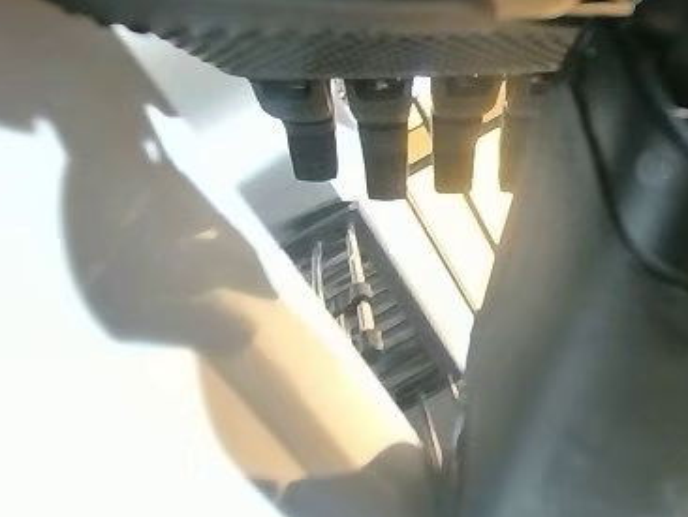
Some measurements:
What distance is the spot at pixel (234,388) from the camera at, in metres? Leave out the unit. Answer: 0.106
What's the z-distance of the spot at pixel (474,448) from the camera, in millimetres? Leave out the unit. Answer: 79
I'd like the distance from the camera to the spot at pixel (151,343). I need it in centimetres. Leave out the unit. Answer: 10.3
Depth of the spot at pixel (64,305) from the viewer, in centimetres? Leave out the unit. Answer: 9.1
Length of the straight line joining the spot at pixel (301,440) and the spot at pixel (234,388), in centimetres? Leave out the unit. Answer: 1.7
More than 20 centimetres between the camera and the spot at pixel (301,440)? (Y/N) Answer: N
